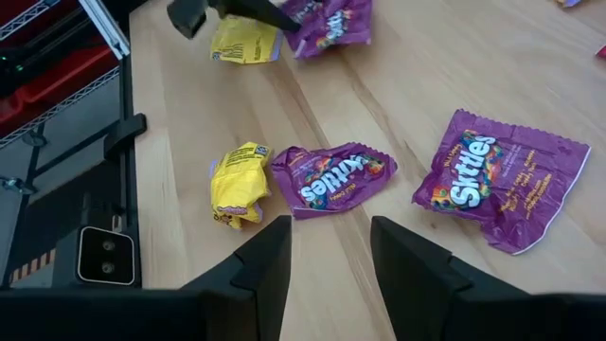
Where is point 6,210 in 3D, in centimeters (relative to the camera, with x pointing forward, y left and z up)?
(188.0, 183.9, -23.8)

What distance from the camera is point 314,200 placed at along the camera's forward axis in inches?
8.36

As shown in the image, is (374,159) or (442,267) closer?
(442,267)

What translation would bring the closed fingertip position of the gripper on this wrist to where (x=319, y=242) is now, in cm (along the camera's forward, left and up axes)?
(9.7, 0.0, -2.8)

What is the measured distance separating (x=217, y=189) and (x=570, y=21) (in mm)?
272

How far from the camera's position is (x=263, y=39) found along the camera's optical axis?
0.314 meters

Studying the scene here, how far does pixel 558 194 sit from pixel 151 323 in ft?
0.658

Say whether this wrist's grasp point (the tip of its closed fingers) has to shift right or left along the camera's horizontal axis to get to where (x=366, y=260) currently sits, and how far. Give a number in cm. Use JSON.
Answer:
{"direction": "right", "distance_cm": 2.9}

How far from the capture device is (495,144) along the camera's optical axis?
0.183 metres

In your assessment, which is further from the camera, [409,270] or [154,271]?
[154,271]

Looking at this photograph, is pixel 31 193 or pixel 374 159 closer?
pixel 374 159

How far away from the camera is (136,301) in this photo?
0.113 ft

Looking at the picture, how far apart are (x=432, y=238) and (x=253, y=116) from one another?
0.598 feet

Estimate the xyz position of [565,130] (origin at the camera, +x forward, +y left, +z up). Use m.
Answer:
(0.180, -0.156, 0.025)

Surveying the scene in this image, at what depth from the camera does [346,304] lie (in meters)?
0.183

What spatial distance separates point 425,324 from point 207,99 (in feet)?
0.978

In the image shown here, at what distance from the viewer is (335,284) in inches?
7.48

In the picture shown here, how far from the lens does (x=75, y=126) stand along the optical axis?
2.068 metres

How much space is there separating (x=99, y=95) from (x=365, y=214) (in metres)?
2.493

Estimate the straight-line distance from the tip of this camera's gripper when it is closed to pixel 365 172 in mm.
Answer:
102

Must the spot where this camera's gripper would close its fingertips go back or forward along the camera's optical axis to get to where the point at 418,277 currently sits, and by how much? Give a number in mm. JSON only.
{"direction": "back", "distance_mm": 37}

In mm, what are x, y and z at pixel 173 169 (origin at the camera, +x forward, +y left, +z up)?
(290, 123, 3)

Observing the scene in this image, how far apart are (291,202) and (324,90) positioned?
104mm

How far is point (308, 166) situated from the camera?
21.7 centimetres

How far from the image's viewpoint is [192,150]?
292mm

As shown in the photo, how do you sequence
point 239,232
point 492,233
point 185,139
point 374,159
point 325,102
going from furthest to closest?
point 185,139 > point 325,102 > point 239,232 > point 374,159 > point 492,233

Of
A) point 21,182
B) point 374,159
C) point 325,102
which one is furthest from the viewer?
point 21,182
